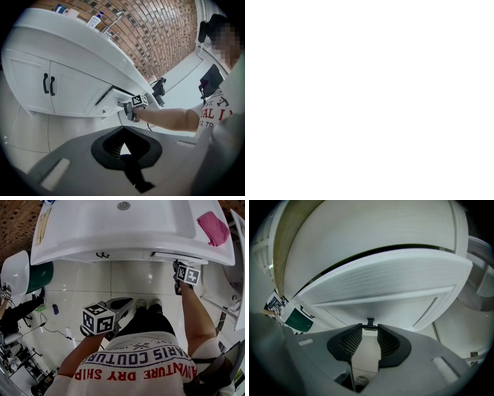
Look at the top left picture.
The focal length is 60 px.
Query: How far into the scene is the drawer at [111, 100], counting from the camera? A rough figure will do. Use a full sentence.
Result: From the viewpoint of this photo, the drawer at [111, 100] is 41 cm away.
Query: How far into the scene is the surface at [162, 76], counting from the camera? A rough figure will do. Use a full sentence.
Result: From the viewpoint of this photo, the surface at [162, 76] is 149 cm away.
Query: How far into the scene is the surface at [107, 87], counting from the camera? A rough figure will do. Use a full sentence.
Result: From the viewpoint of this photo, the surface at [107, 87] is 32 cm away.
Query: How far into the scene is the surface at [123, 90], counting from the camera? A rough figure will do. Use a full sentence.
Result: From the viewpoint of this photo, the surface at [123, 90] is 40 cm away.
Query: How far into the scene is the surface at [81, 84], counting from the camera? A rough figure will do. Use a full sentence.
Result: From the viewpoint of this photo, the surface at [81, 84] is 24 cm away.
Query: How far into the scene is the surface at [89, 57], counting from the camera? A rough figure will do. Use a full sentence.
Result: From the viewpoint of this photo, the surface at [89, 57] is 16 cm away.
